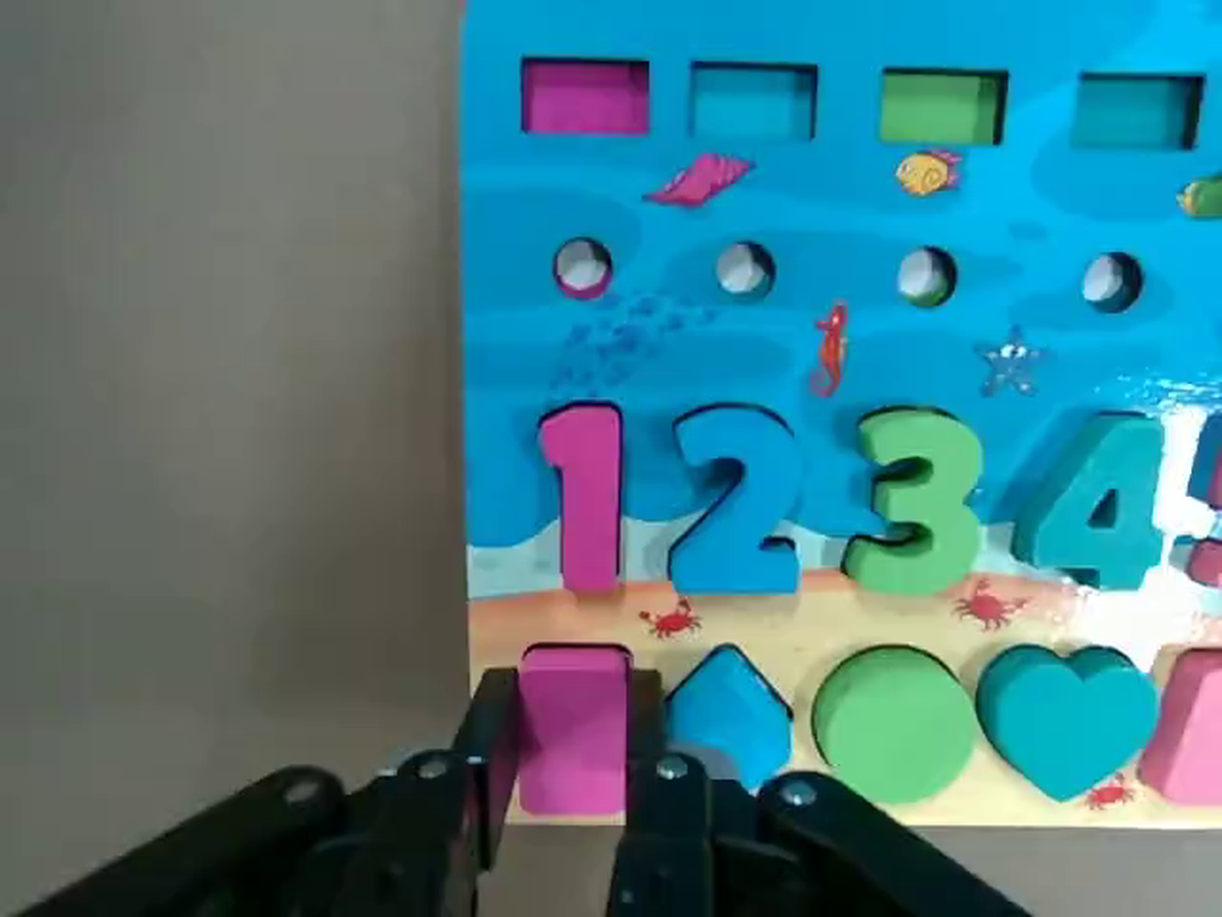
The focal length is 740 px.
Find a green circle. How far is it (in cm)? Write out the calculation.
Pixel: (892, 717)
Endpoints: (837, 669), (949, 781)
Size in pixels = √((949 − 837)² + (781 − 669)²) = 158 px
Actual size ≈ 3.5 cm
Distance = focal length × actual size ÷ size in pixels = 740 × 3.5 ÷ 158 = 16.4 cm
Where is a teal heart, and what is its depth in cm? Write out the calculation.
Pixel: (1066, 721)
Endpoints: (1008, 650), (1123, 765)
Size in pixels = √((1123 − 1008)² + (765 − 650)²) = 163 px
Actual size ≈ 3.6 cm
Distance = focal length × actual size ÷ size in pixels = 740 × 3.6 ÷ 163 = 16.3 cm
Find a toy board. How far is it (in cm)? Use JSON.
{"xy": [842, 325], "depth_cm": 14.8}
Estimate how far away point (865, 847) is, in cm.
9.0
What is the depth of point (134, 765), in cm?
16.8
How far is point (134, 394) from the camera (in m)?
0.154
